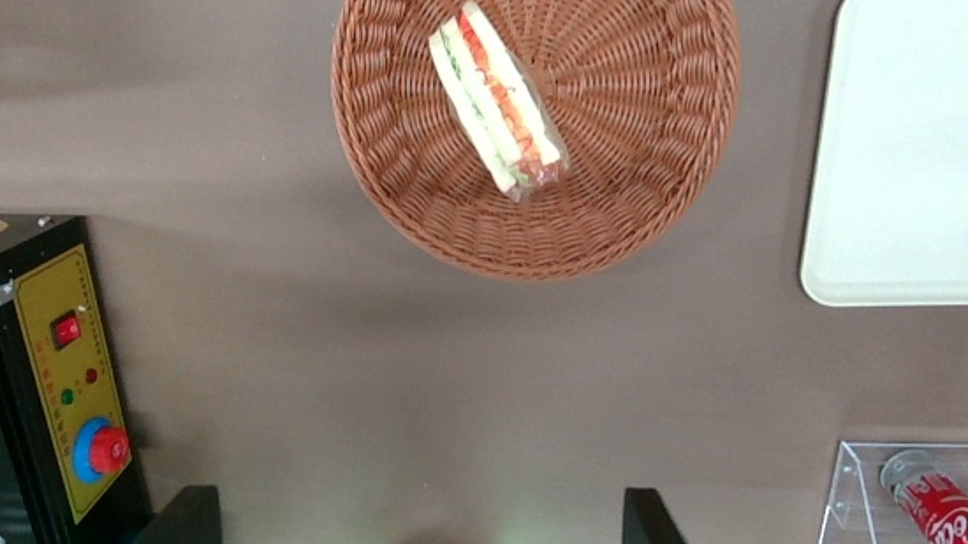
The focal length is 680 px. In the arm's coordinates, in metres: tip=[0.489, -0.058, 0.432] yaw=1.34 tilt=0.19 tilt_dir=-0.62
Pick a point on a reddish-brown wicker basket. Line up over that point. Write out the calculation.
Reddish-brown wicker basket: at (650, 22)
Going straight down, the gripper lands at: (496, 169)
Offset right in the picture ≈ 0.116 m
Offset up in the picture ≈ 0.114 m
Picture right, in the arm's axes = (cos(yaw), sin(yaw)) = (cos(1.34), sin(1.34)) = (0.229, 0.973)
Picture up, in the arm's axes = (-sin(yaw), cos(yaw)) = (-0.973, 0.229)
Move = offset right × picture right + offset up × picture up = 0.116 × (0.229, 0.973) + 0.114 × (-0.973, 0.229) = (-0.084, 0.139) m
Goal = tip + move = (0.489, -0.058) + (-0.084, 0.139) = (0.405, 0.081) m
Length of the move = √((-0.084)² + 0.139²) = 0.162 m
Lined up before moving (within 0.02 m)? 0.162 ≥ 0.02, so no
